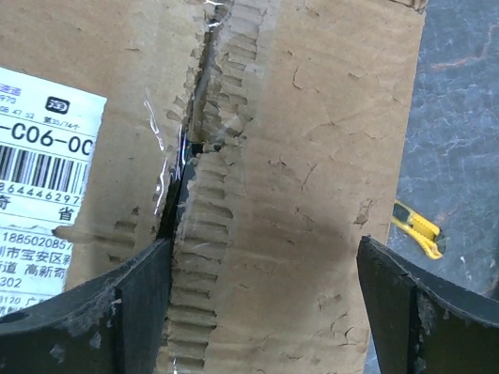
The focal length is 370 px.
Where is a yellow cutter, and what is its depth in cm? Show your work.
Pixel: (428, 235)
Edge pixels: (411, 236), (427, 220)
Span in pixels = sqrt((427 - 411)**2 + (236 - 220)**2) = 23 px
Actual span ~ 2.5 cm
Depth = focal length * actual span / span in pixels = 370 * 2.5 / 23 = 40.2 cm
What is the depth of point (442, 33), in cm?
40.6
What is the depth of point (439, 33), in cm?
40.5
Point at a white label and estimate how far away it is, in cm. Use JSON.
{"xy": [35, 127], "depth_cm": 11.8}
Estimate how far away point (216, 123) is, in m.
0.139
